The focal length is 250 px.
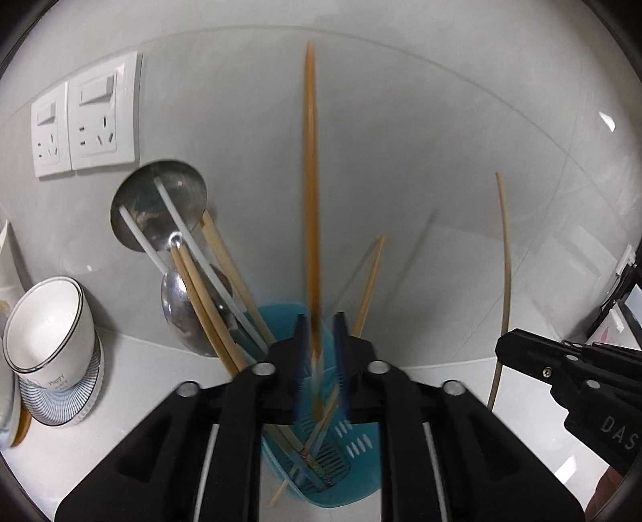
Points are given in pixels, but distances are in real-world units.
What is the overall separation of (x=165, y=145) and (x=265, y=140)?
7.4 cm

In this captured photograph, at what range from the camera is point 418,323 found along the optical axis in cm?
25.7

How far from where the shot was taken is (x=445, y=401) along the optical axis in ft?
0.20

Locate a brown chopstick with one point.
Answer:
(311,201)

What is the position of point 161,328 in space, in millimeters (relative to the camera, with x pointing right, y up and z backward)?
(-191, -78, -253)

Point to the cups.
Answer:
(48, 321)

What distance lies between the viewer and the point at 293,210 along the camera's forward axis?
172 millimetres

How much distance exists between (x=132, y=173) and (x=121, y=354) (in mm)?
289

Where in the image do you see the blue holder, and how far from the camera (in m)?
(361, 454), 0.168 m

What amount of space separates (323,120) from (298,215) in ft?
0.23

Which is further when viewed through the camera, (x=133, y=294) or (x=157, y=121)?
(x=133, y=294)

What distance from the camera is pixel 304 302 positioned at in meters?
0.22

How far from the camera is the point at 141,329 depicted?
25.6cm

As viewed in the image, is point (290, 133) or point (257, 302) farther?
point (257, 302)

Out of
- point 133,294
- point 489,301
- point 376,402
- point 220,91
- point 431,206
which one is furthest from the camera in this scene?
point 489,301

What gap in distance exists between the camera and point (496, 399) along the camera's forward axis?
0.903 ft

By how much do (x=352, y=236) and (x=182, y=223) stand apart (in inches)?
4.78

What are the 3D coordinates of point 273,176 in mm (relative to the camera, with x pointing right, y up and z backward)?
(-30, 59, -157)

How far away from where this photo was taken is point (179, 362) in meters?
0.27

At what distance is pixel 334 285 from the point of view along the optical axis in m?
0.22
